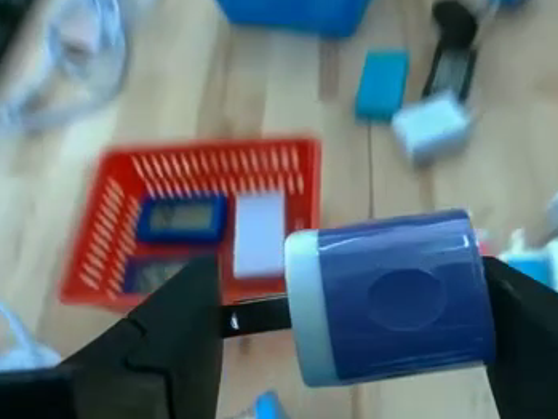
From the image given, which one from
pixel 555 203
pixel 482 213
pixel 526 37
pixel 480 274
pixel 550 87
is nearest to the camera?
pixel 480 274

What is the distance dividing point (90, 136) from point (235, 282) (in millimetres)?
400

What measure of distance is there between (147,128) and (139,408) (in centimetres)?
41.3

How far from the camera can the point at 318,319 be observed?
0.275 ft

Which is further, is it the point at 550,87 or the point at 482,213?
the point at 550,87

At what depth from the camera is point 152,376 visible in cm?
6.3

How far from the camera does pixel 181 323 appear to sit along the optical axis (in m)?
0.077

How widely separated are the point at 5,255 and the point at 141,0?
0.288 metres

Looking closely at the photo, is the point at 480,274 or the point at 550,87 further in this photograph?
the point at 550,87

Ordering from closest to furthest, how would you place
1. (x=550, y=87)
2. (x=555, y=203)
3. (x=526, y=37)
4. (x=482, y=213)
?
(x=555, y=203), (x=482, y=213), (x=550, y=87), (x=526, y=37)

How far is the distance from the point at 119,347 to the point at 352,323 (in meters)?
0.035

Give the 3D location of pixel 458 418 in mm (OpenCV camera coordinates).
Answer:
(100, 116, 285)

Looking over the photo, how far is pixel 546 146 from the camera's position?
361 millimetres

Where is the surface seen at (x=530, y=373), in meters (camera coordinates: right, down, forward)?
(0.040, 0.026, 0.081)

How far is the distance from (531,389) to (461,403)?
0.760ft

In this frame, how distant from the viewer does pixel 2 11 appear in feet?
1.780

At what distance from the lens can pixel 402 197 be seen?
36.4cm

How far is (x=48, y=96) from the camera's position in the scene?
488mm

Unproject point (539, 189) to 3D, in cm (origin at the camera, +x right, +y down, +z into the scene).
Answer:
(18.1, -1.4, 34.5)

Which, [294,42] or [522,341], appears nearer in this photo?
[522,341]

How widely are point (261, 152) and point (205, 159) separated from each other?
40 mm

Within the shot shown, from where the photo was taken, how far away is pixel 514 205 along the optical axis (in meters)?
0.343

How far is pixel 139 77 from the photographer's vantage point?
48.3 centimetres
